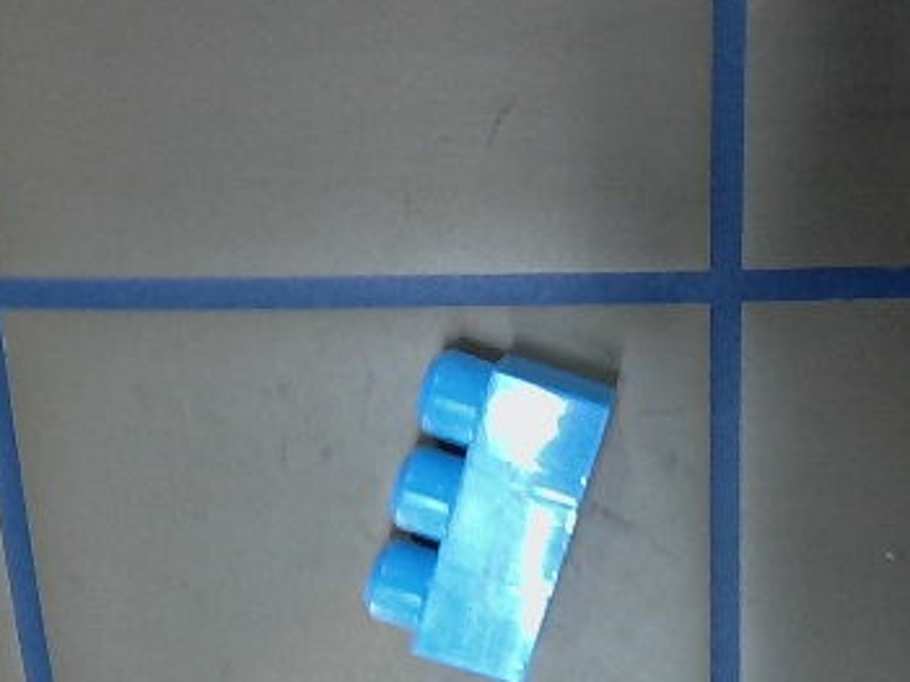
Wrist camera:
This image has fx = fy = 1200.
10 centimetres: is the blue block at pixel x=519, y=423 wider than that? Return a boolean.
False
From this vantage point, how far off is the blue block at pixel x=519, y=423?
36.3 centimetres.
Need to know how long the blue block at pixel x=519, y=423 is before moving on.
10.0 centimetres.
